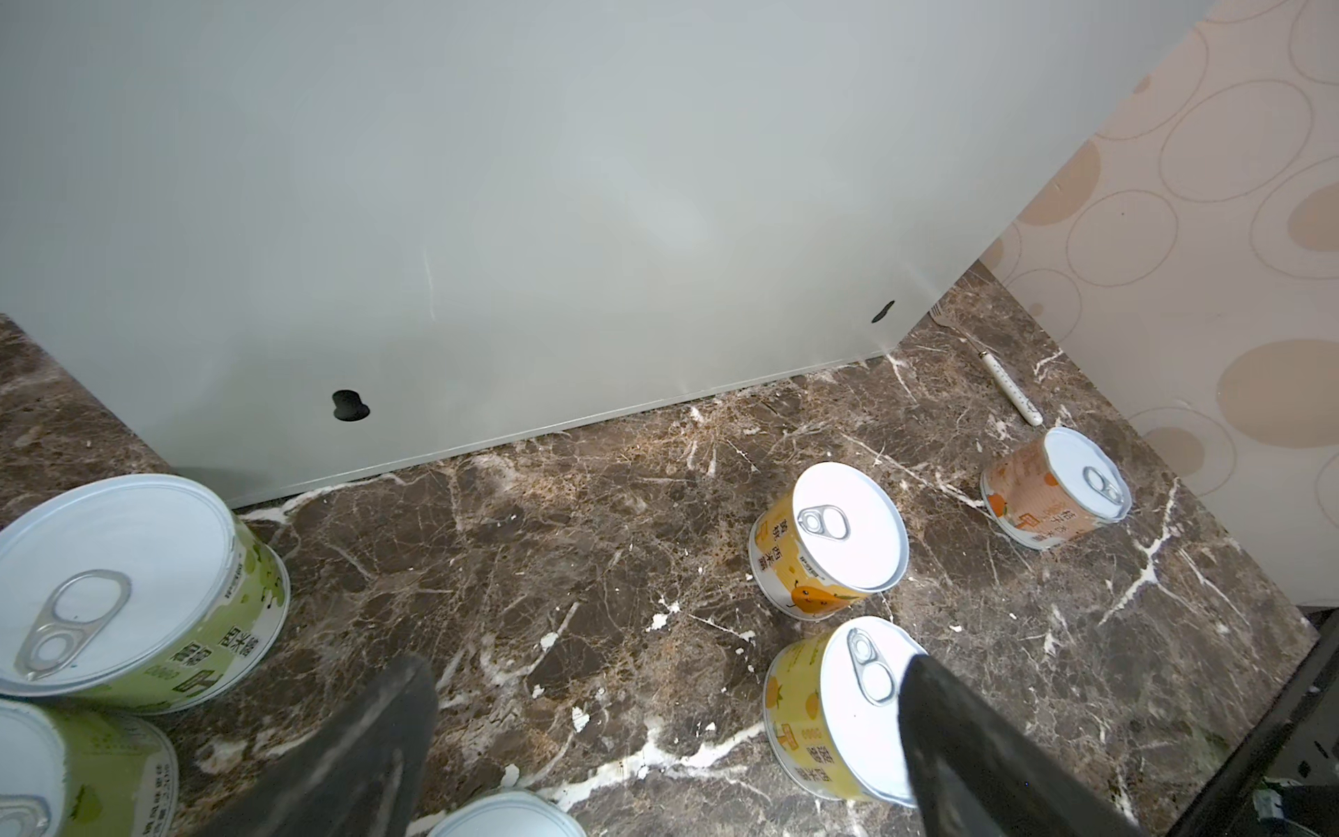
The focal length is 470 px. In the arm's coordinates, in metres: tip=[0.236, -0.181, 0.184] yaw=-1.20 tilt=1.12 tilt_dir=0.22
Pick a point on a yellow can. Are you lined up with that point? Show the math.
Yellow can: at (834, 678)
Spot straight below the gripper: (556, 748)
Error right in the image ≈ 0.122 m
Error up in the image ≈ 0.023 m
Image right, in the arm's axes = (cos(yaw), sin(yaw)) = (cos(-1.20), sin(-1.20)) = (0.362, -0.932)
Image up, in the arm's axes = (-sin(yaw), cos(yaw)) = (0.932, 0.362)
Move = error right * image right + error up * image up = 0.122 * (0.362, -0.932) + 0.023 * (0.932, 0.362) = (0.066, -0.105) m
New position = tip + move = (0.236, -0.181) + (0.066, -0.105) = (0.302, -0.286) m
Length of the move = sqrt(0.066^2 + (-0.105)^2) = 0.124 m
Lined up (within 0.02 m)? 0.124 >= 0.02, so no
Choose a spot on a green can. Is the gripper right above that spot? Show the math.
Green can: at (141, 582)
Spot straight below the gripper: (556, 748)
Error right in the image ≈ -0.164 m
Error up in the image ≈ 0.044 m
Image right, in the arm's axes = (cos(yaw), sin(yaw)) = (cos(-1.20), sin(-1.20)) = (0.362, -0.932)
Image up, in the arm's axes = (-sin(yaw), cos(yaw)) = (0.932, 0.362)
Move = error right * image right + error up * image up = -0.164 * (0.362, -0.932) + 0.044 * (0.932, 0.362) = (-0.018, 0.169) m
New position = tip + move = (0.236, -0.181) + (-0.018, 0.169) = (0.218, -0.012) m
Length of the move = sqrt((-0.018)^2 + 0.169^2) = 0.170 m
Lined up (within 0.02 m)? 0.170 >= 0.02, so no
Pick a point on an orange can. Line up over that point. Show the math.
Orange can: at (1057, 492)
Spot straight below the gripper: (556, 748)
Error right in the image ≈ 0.346 m
Error up in the image ≈ 0.148 m
Image right, in the arm's axes = (cos(yaw), sin(yaw)) = (cos(-1.20), sin(-1.20)) = (0.362, -0.932)
Image up, in the arm's axes = (-sin(yaw), cos(yaw)) = (0.932, 0.362)
Move = error right * image right + error up * image up = 0.346 * (0.362, -0.932) + 0.148 * (0.932, 0.362) = (0.263, -0.269) m
New position = tip + move = (0.236, -0.181) + (0.263, -0.269) = (0.499, -0.450) m
Length of the move = sqrt(0.263^2 + (-0.269)^2) = 0.376 m
Lined up before moving (within 0.02 m)? 0.376 >= 0.02, so no
